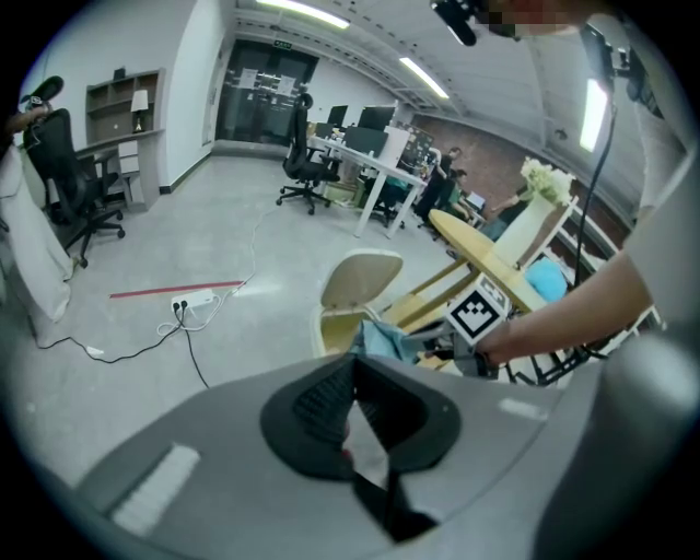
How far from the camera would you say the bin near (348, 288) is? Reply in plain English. The z-distance from the camera to the bin near (348, 288) is 0.41 m.
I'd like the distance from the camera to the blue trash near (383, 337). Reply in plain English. Seen from the camera, the blue trash near (383, 337) lies at a depth of 0.34 m.
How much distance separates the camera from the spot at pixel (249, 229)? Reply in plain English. The estimated depth of the spot at pixel (249, 229) from the camera is 1.20 m.
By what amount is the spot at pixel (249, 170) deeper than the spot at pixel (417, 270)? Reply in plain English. From the viewpoint, the spot at pixel (249, 170) is farther than the spot at pixel (417, 270) by approximately 0.57 m.
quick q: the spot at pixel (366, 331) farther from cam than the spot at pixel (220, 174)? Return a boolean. false
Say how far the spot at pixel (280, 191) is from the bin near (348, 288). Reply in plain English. Going straight from the spot at pixel (280, 191) to the bin near (348, 288) covers 2.02 m.
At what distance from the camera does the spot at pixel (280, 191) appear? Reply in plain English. Along the camera's viewing axis, the spot at pixel (280, 191) is 1.89 m out.
